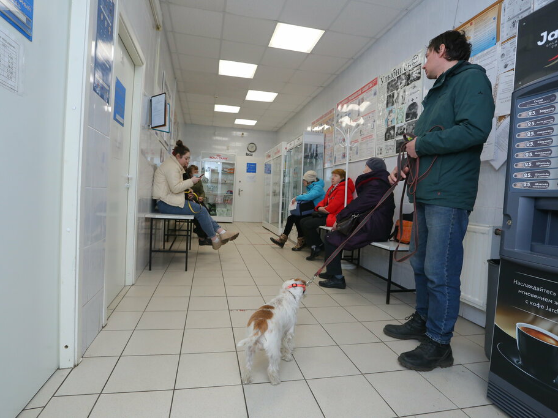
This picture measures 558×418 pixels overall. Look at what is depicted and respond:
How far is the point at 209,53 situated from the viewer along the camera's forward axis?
4.71 m

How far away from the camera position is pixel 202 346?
5.79 ft

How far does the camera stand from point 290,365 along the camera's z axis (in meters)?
1.62

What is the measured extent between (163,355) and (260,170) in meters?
8.49

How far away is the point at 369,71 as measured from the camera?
4.20 meters

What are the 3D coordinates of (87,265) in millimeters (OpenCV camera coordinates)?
(-1055, 311, 1602)

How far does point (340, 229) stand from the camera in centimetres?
297

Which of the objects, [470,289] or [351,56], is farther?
[351,56]

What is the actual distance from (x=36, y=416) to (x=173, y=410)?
0.52m

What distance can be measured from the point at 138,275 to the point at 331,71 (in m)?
4.37

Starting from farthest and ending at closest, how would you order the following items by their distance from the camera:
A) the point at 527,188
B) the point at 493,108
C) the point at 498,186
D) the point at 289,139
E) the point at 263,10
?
the point at 289,139
the point at 263,10
the point at 498,186
the point at 493,108
the point at 527,188

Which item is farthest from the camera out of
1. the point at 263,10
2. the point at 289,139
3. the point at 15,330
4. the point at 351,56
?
the point at 289,139

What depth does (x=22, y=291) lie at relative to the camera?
1.11 meters

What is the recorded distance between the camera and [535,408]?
47.0 inches

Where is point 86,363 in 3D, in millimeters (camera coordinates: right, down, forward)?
(-1009, 807, 1518)

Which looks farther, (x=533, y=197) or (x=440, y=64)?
(x=440, y=64)

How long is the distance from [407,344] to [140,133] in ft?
9.21

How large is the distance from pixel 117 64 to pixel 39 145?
1.39 meters

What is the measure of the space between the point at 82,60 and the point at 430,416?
229 cm

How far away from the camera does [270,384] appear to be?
1445 mm

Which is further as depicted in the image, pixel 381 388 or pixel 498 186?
pixel 498 186

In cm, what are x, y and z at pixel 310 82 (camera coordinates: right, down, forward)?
(60, -241, 564)

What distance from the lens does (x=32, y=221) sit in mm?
1166
